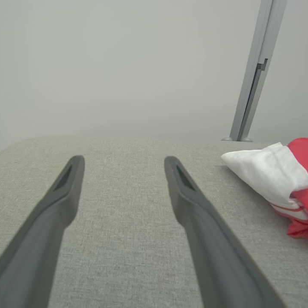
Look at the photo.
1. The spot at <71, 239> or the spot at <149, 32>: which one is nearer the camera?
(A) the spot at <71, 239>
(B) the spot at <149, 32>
(A)
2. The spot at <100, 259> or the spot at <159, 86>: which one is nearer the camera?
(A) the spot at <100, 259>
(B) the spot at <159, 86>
(A)
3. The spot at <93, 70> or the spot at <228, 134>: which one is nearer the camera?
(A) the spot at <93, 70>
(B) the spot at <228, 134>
(A)
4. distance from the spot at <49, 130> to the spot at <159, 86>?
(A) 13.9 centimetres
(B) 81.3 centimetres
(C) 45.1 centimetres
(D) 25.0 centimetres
(C)
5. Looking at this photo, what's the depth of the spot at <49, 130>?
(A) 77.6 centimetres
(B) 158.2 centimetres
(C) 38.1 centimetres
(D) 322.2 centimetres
(A)
